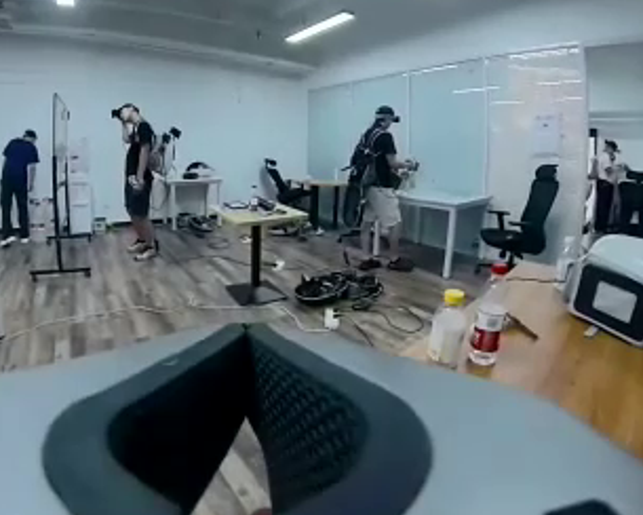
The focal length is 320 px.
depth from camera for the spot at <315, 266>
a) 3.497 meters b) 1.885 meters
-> a) 3.497 meters
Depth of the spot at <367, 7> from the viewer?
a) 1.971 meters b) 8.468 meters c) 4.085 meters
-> c) 4.085 meters
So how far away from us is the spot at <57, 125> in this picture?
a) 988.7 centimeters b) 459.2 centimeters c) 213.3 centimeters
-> c) 213.3 centimeters
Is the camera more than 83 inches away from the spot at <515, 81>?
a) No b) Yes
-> b) Yes
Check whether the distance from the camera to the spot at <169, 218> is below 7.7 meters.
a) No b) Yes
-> b) Yes
